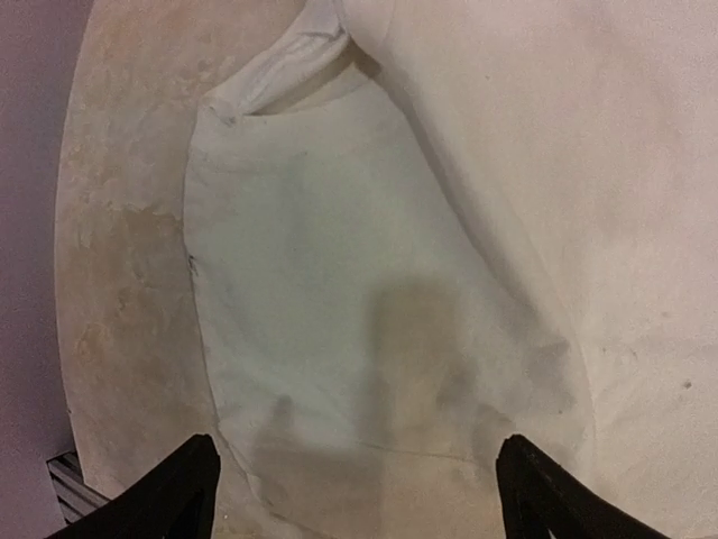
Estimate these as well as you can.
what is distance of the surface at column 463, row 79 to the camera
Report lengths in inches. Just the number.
5.8
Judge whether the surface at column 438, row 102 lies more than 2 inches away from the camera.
Yep
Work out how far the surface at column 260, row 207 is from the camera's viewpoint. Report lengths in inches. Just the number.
6.7
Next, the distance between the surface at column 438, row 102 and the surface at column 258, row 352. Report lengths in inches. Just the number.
5.5
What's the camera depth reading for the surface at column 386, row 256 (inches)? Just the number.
6.2
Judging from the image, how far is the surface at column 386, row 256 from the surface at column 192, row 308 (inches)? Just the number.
4.1
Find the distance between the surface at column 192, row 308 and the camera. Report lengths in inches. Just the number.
7.3
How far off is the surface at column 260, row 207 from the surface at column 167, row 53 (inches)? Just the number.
4.9
